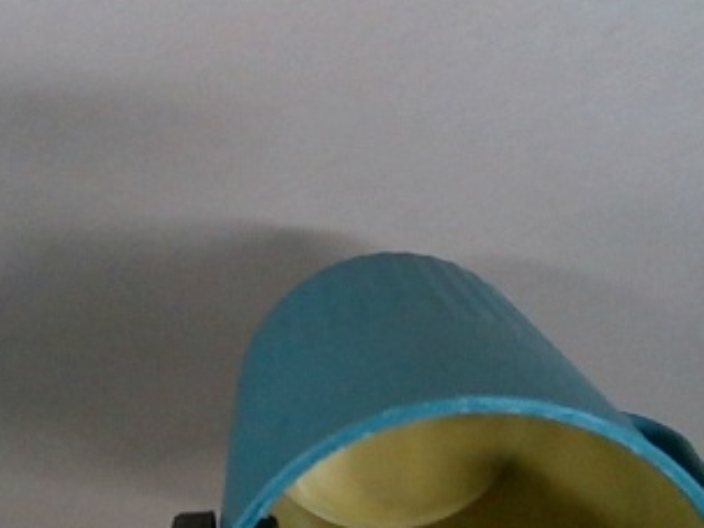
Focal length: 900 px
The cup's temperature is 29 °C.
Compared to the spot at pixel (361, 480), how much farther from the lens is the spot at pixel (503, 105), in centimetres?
4.5 cm, approximately.
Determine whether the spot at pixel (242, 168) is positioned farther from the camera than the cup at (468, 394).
Yep
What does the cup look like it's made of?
Possibly plastic or ceramic
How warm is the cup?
29 °C
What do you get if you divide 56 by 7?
Dividing 56 by 7 gives 8.
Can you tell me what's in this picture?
A blue cup with a yellowish inside lies on its side on a plain greyish surface, with its open end towards the camera.
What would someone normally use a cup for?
Holding drinks
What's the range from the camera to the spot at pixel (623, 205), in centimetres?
It's about 28.0 cm away.
